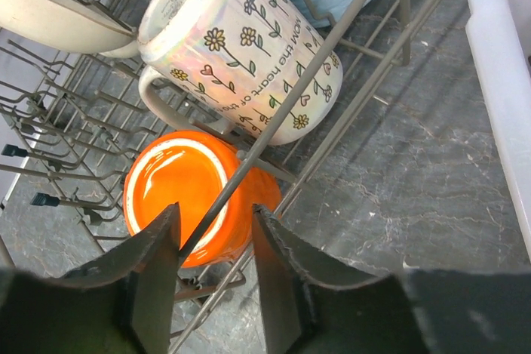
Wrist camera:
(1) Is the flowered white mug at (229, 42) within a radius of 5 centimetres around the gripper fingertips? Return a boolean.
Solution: False
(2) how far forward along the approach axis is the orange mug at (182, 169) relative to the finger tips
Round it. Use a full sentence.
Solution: Along the tool axis, the orange mug at (182, 169) sits beyond the tool tip by 2 inches.
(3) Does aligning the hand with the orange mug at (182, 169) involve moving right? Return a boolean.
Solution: False
